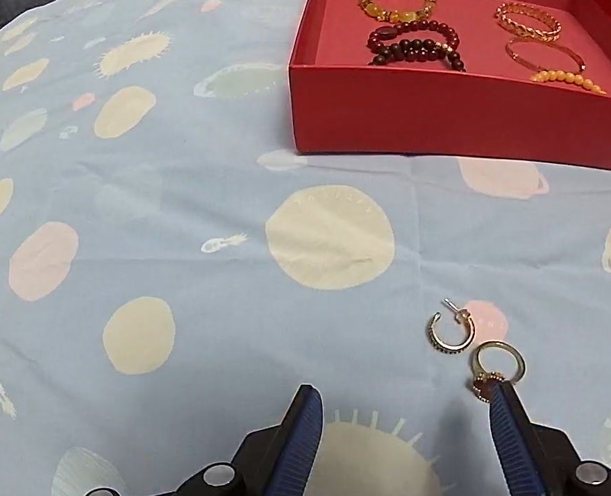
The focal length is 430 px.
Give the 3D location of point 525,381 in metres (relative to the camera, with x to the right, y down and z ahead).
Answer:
(0.079, 0.048, 0.134)

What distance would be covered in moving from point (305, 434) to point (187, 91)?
8.68 inches

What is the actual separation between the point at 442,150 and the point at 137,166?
0.519ft

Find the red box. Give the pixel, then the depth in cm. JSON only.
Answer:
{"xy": [494, 136], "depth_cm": 18.4}

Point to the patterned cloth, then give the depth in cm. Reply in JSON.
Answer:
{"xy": [126, 219], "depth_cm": 19.6}

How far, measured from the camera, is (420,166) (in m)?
0.197

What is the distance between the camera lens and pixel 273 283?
168 mm

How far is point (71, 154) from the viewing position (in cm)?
23.3

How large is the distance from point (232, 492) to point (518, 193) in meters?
0.176

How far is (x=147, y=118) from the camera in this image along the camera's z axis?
9.40 inches

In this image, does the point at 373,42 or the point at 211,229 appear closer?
the point at 211,229

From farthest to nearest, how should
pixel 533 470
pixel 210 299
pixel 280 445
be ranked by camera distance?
pixel 210 299 → pixel 280 445 → pixel 533 470

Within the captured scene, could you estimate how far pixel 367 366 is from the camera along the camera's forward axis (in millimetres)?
145

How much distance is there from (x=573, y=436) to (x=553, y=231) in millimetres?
94

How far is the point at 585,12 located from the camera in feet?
0.934

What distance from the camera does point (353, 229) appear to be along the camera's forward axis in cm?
17.9

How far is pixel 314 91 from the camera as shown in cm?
17.6

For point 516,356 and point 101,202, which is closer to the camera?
point 516,356

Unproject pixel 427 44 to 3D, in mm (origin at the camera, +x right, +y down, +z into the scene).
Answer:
(72, -133, 246)
